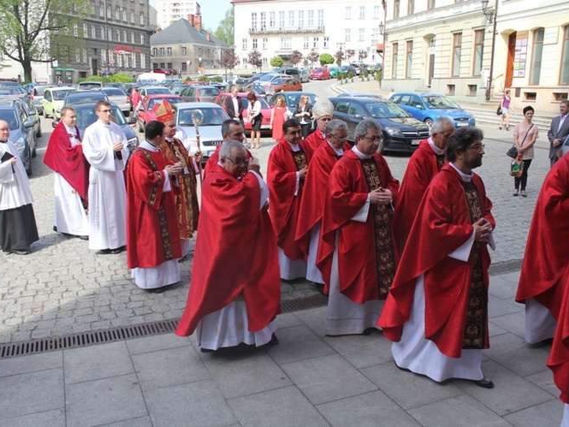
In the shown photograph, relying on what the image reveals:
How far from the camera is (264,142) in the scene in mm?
19911

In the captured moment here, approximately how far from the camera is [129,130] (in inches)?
575

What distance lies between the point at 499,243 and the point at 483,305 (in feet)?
14.0

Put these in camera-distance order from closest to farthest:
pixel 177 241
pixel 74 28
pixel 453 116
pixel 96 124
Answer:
pixel 177 241
pixel 96 124
pixel 453 116
pixel 74 28

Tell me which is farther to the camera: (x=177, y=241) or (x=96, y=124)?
(x=96, y=124)

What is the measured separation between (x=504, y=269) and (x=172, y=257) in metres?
4.15

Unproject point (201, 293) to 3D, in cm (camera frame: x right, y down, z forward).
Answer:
(-67, 65, 458)

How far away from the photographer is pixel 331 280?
17.7 feet

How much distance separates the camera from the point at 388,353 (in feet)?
16.5

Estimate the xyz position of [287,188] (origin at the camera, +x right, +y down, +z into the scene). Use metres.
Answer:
(0.04, -0.29, 6.56)

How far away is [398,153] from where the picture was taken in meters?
17.2

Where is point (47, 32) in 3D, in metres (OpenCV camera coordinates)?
(-22.80, -17.37, 53.92)

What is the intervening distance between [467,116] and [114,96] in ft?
56.9

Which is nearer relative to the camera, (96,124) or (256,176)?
(256,176)

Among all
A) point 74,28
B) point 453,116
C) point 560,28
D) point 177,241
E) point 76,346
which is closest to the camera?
point 76,346

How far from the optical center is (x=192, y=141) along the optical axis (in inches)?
589

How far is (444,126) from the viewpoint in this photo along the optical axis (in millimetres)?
5525

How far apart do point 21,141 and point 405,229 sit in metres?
11.3

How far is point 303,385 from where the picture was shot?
14.7 feet

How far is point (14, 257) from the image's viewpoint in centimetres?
775

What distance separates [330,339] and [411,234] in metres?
1.47

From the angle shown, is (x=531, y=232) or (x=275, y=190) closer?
(x=531, y=232)

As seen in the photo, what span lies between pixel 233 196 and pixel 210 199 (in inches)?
8.5
